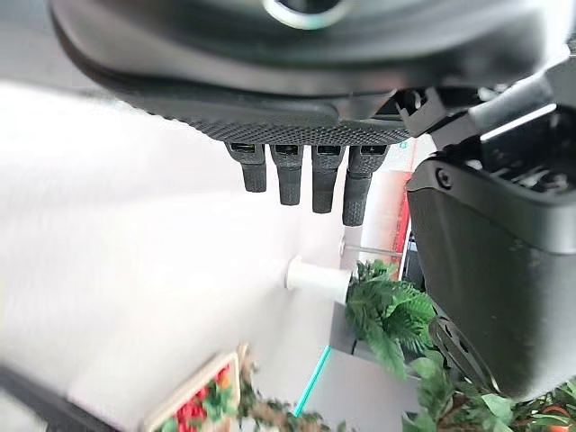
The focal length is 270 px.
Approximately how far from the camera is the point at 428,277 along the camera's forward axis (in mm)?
84

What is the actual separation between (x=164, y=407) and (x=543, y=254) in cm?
129.1

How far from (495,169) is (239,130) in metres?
0.07

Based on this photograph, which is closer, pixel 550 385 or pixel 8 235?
pixel 550 385

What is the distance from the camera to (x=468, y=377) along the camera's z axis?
90 millimetres

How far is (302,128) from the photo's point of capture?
0.09 m

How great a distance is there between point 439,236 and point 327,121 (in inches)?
1.55

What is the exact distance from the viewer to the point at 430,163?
0.207 feet

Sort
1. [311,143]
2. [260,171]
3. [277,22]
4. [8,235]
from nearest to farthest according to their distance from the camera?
[277,22] < [311,143] < [260,171] < [8,235]

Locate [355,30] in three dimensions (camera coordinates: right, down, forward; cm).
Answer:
(0.8, -2.9, 4.0)

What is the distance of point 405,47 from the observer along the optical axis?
0.04 m

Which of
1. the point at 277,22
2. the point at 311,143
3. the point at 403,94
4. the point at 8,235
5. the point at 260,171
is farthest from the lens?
the point at 8,235

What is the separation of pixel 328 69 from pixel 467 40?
0.02 metres

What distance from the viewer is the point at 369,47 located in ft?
0.14

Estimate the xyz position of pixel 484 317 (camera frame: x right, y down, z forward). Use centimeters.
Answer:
(4.3, 2.2, 6.6)

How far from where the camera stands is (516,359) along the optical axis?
2.50 inches

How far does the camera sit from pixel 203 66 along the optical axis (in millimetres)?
47

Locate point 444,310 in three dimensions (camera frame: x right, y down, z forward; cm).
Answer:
(4.2, 2.5, 8.3)

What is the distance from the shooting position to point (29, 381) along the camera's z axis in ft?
1.53

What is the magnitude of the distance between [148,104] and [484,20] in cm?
6.1

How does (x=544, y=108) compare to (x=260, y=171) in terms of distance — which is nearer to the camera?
(x=544, y=108)

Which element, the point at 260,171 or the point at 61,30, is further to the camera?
the point at 260,171
